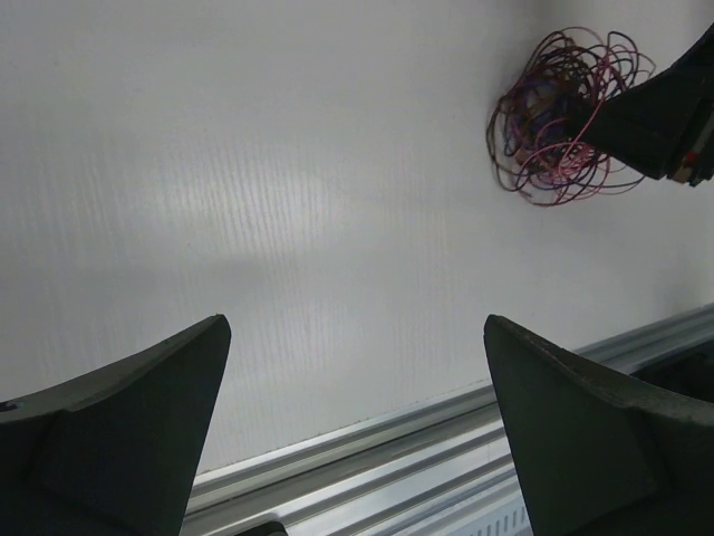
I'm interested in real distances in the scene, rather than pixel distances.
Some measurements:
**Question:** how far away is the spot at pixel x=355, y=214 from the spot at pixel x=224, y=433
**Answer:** ~16.0 centimeters

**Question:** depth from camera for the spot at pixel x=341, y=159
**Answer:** ~27.7 centimeters

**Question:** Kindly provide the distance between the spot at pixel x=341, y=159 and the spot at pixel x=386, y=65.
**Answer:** ~6.9 centimeters

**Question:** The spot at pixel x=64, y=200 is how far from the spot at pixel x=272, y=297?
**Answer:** ~11.9 centimeters

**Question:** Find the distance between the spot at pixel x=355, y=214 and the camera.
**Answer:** ~28.7 centimeters

